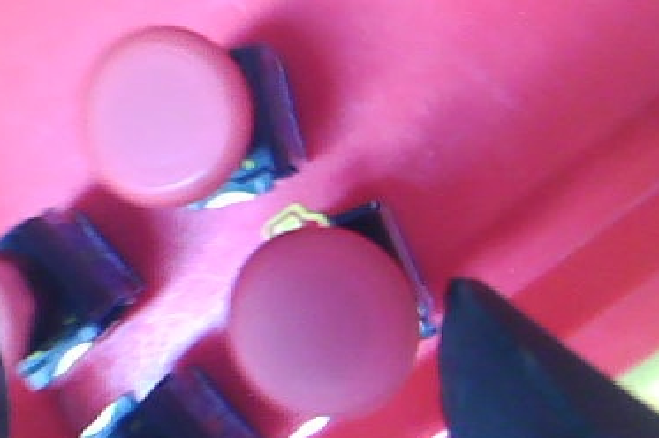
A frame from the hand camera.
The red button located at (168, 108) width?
35 millimetres

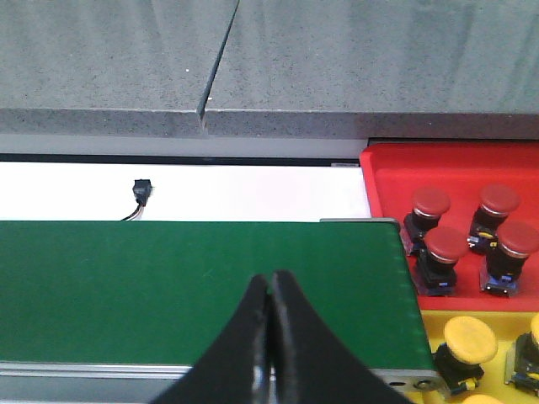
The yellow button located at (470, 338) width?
37 millimetres

